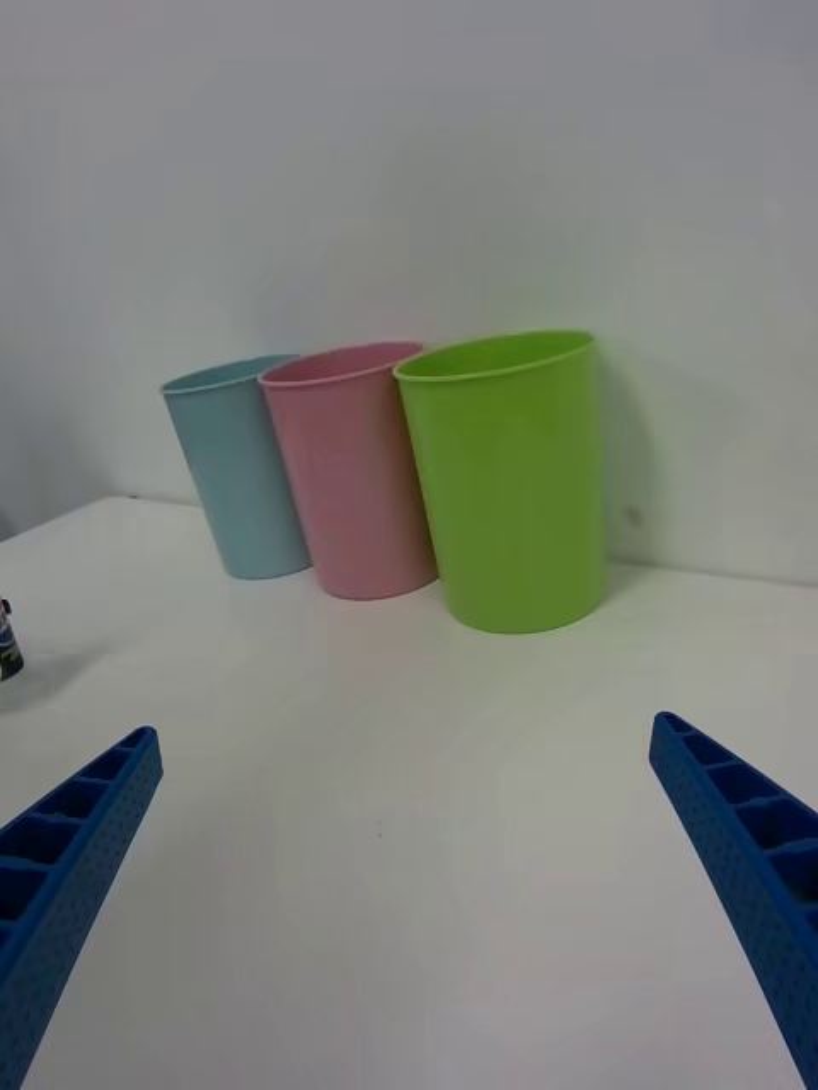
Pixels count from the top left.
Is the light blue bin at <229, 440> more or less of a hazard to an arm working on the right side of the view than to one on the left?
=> less
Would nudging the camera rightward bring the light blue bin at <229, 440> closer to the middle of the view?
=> no
